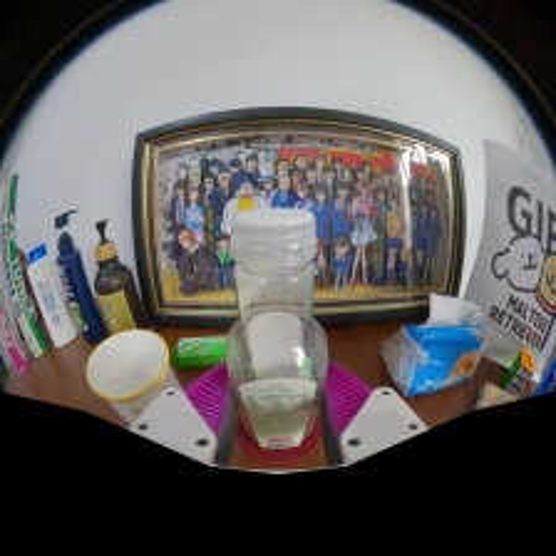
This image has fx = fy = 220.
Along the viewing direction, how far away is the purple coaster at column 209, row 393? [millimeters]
About 96mm

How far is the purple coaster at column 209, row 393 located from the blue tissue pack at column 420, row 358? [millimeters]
About 208mm

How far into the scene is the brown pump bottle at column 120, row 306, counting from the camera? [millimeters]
About 251mm

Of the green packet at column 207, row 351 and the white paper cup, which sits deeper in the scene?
The green packet

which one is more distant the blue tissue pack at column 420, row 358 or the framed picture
The framed picture

